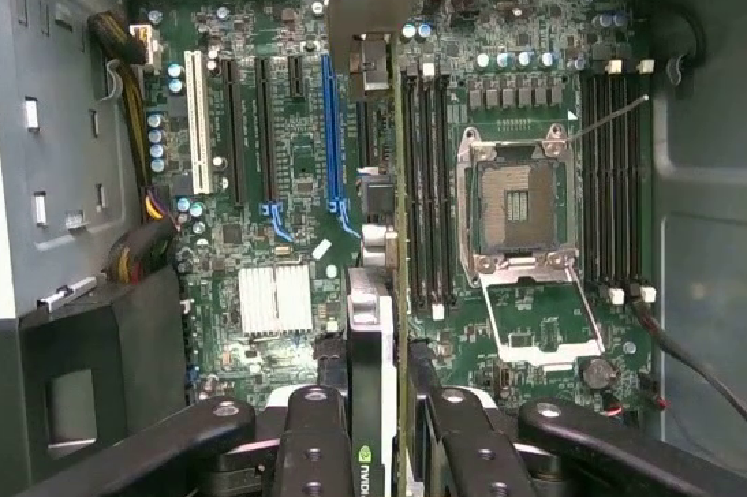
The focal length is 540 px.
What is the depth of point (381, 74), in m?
0.142
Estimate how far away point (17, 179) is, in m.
0.203
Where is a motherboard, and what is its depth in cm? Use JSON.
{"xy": [275, 160], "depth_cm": 33.9}
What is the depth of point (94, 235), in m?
0.269
